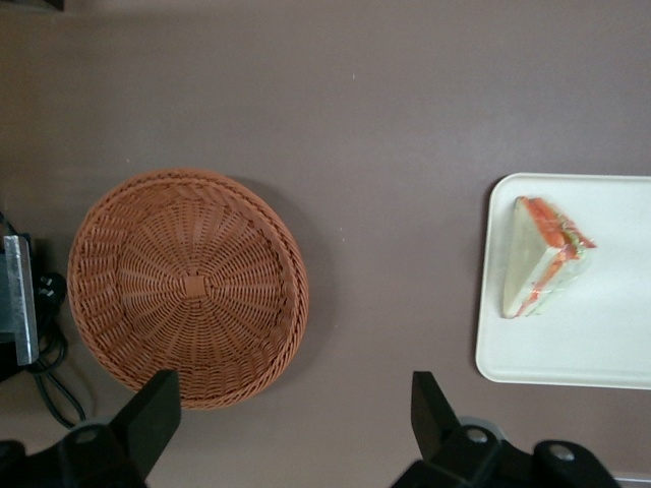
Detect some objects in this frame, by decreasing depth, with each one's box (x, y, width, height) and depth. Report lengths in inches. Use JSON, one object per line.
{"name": "brown wicker basket", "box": [68, 170, 240, 239], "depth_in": 20.1}
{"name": "white rectangular tray", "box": [476, 173, 175, 216], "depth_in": 19.7}
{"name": "wrapped sandwich", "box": [502, 196, 94, 122], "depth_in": 15.9}

